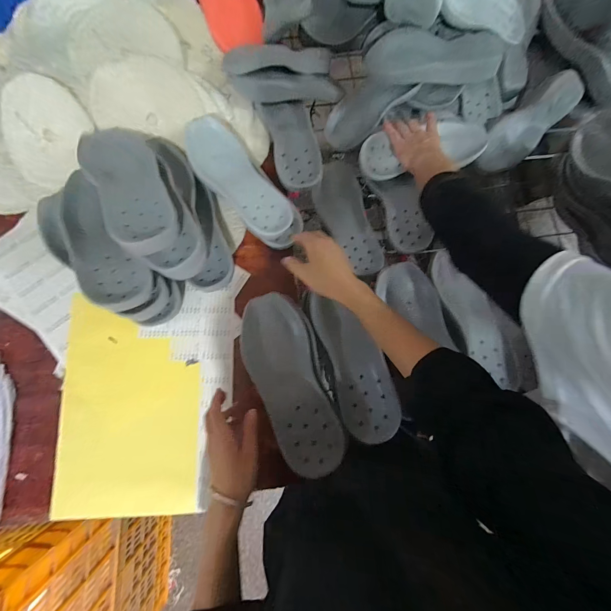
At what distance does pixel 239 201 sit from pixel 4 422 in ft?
1.93

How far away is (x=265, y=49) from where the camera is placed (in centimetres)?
56.9

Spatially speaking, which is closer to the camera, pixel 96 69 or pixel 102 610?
pixel 96 69

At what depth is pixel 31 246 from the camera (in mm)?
543

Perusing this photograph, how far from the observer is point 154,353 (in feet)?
1.83

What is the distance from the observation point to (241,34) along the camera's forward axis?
23.93 inches

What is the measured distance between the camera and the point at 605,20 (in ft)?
2.19

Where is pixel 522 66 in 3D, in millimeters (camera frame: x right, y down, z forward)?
(511, -563, 642)

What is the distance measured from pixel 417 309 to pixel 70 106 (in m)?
0.74

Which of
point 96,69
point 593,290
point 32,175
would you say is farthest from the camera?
point 32,175

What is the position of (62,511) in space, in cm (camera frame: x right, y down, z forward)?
(-43.0, 36.4, 48.3)

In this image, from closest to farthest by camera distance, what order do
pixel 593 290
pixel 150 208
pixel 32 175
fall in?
pixel 593 290 → pixel 150 208 → pixel 32 175

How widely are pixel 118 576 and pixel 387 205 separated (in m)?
1.33

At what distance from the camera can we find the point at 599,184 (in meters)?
0.53

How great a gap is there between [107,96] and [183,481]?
0.74 metres

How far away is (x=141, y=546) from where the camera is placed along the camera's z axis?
97.5 centimetres

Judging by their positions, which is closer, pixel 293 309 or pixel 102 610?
pixel 293 309

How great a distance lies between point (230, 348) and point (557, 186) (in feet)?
2.62

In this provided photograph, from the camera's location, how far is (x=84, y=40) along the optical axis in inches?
18.70

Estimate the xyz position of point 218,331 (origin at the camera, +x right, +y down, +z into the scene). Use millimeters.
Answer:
(-172, 52, 541)

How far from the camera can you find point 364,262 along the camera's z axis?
1.876ft

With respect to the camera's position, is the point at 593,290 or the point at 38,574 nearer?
the point at 593,290

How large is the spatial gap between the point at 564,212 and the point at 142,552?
165.0 cm
